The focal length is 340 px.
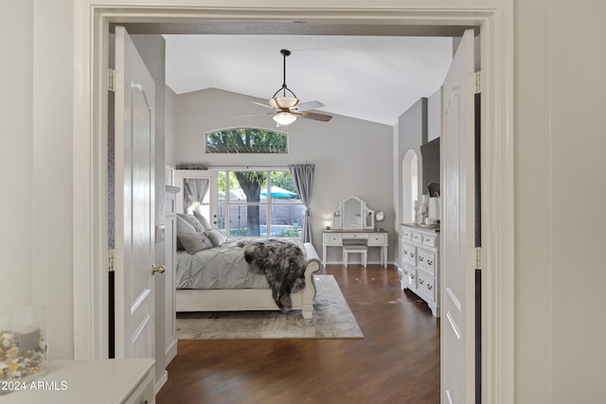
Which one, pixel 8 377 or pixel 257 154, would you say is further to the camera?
pixel 257 154

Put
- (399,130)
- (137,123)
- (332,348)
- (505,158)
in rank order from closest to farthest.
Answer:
1. (505,158)
2. (137,123)
3. (332,348)
4. (399,130)

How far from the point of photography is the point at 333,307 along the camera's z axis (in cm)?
414

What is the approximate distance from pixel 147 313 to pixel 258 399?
1.01 m

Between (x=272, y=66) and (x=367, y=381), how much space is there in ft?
14.8

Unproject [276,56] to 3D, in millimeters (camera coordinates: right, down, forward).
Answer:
(-382, -2067, 4812)

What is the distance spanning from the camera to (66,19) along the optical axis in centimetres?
125

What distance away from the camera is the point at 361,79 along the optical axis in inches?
194

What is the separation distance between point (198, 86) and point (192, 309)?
4.75 m

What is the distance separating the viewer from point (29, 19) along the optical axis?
4.06 ft

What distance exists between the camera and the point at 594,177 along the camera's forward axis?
125cm

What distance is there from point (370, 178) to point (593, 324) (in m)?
5.99

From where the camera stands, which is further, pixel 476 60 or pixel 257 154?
pixel 257 154

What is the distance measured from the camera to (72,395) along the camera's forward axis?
858 millimetres

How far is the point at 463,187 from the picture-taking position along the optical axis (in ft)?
4.60

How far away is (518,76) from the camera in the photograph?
1.27 meters

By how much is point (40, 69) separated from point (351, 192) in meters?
6.26

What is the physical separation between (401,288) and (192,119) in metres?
5.25

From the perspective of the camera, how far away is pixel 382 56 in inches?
158

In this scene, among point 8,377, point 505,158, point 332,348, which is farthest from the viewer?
point 332,348

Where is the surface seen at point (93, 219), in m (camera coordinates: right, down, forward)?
(-0.76, 0.07, 1.24)

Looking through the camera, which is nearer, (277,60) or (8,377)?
(8,377)

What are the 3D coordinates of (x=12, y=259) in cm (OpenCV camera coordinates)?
(-102, 20, 119)
